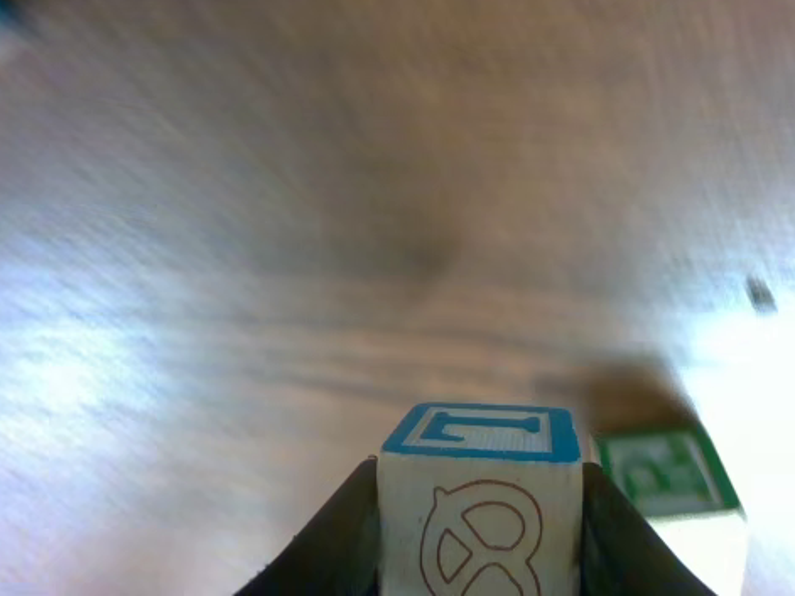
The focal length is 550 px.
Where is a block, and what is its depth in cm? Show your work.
Pixel: (478, 470)
Edge pixels: (378, 499), (581, 499)
Span in pixels = 581 - 378 = 203 px
True span ≈ 2.9 cm
Depth = focal length × true span / span in pixels = 550 × 2.9 / 203 = 7.9 cm
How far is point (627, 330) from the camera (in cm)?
13.3
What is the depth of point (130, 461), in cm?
15.9
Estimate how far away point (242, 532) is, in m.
0.17
